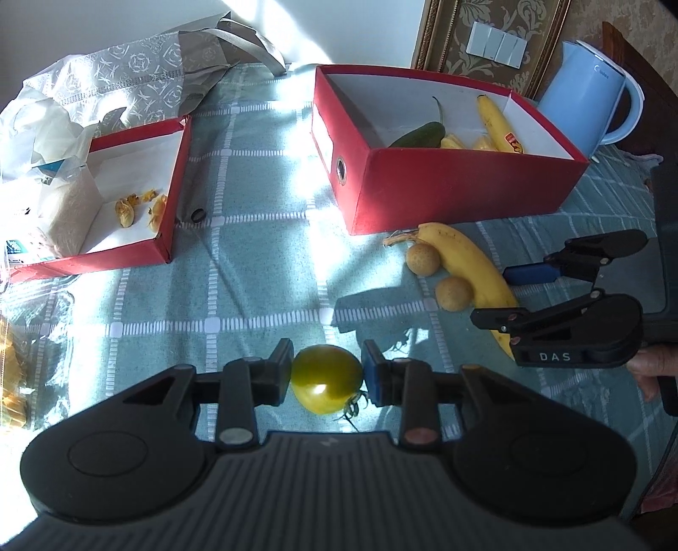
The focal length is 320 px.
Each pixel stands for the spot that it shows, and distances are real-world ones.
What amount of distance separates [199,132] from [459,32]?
2.016ft

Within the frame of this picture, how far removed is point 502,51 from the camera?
1.811ft

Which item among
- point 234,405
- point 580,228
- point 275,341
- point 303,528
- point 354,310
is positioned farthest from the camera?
point 580,228

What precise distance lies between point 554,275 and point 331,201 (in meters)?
0.218

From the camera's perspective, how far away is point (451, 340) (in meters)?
0.240

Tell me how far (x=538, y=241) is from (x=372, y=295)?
229mm

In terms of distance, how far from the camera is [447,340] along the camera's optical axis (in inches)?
9.43

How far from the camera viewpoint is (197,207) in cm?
29.0

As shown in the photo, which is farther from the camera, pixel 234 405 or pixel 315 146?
pixel 315 146

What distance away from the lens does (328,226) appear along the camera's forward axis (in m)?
0.290

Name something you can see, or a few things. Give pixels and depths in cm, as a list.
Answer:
- gilt moulding (432, 33): 52.2 cm
- bench (263, 271): 25.9 cm
- yellow-green tomato (326, 378): 12.7 cm
- plain white wall (339, 25): 57.5 cm

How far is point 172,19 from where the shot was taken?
47.9 centimetres

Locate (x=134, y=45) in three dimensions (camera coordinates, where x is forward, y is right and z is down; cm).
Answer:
(26.3, -24.2, -27.9)

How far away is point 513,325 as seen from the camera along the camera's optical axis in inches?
7.36

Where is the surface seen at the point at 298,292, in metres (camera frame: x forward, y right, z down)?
(0.250, -0.024, 0.018)

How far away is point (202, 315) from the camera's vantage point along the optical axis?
0.233m

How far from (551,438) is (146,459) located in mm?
86

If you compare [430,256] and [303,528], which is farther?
[430,256]
